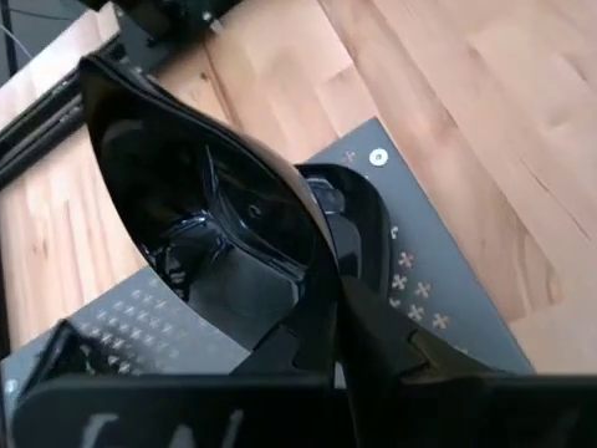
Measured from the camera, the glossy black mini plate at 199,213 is 140mm away.
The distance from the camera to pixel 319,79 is 413mm.
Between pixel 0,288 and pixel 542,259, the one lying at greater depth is pixel 0,288.
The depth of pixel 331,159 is 228mm.
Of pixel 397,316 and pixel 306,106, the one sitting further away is pixel 306,106.
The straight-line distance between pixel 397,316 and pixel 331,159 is 158mm.
